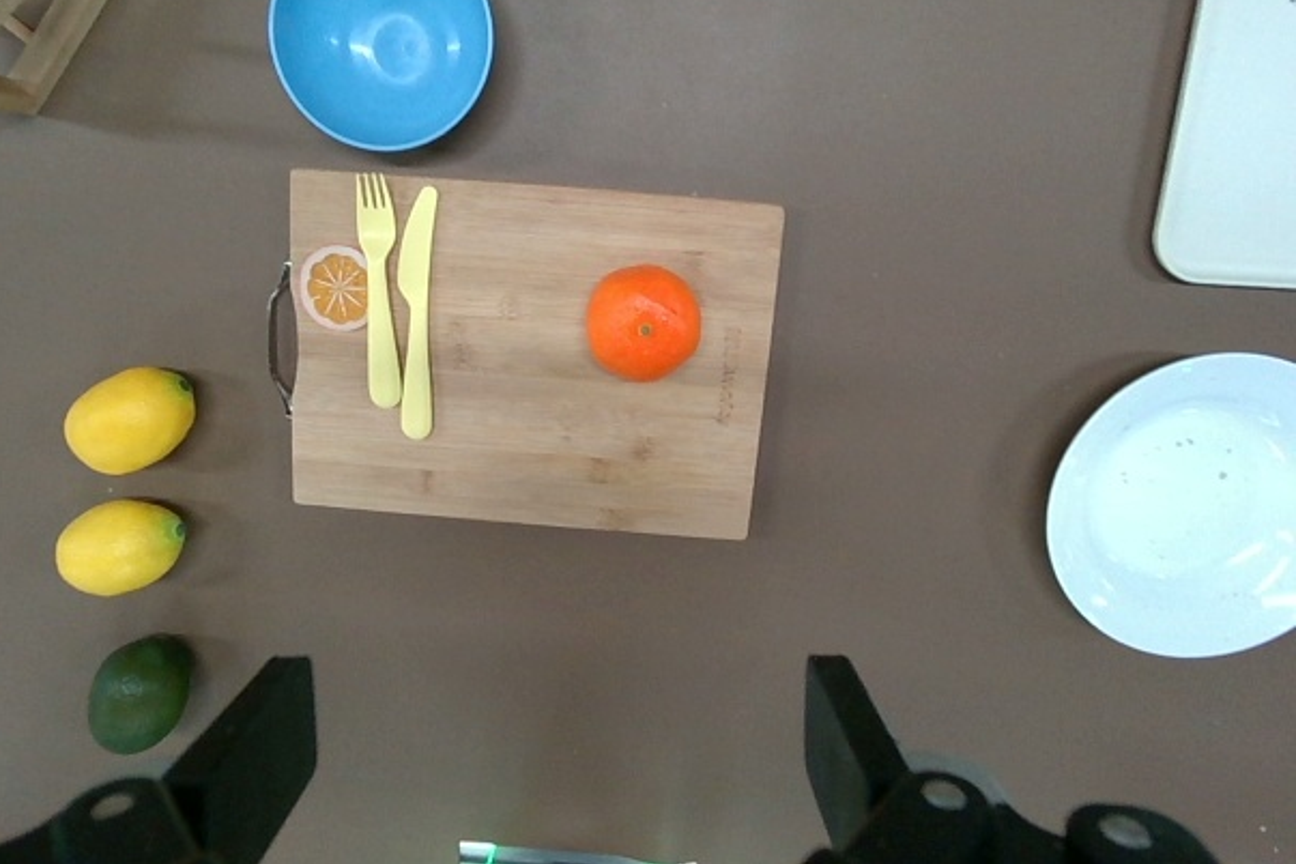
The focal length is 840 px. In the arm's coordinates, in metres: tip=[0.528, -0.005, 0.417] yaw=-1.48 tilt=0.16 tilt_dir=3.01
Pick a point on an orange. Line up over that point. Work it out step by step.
Orange: at (645, 325)
Where the gripper would land: (618, 318)
Offset right in the picture ≈ 0.017 m
Offset up in the picture ≈ -0.005 m
Picture right, in the arm's axes = (cos(yaw), sin(yaw)) = (cos(-1.48), sin(-1.48)) = (0.091, -0.996)
Picture up, in the arm's axes = (-sin(yaw), cos(yaw)) = (0.996, 0.091)
Move = offset right · picture right + offset up · picture up = 0.017 · (0.091, -0.996) + (-0.005) · (0.996, 0.091) = (-0.003, -0.017) m
Target = tip + move = (0.528, -0.005) + (-0.003, -0.017) = (0.525, -0.022) m
Length of the move = √((-0.003)² + (-0.017)²) = 0.017 m
Lined up before moving (within 0.02 m)? 0.017 < 0.02, so yes
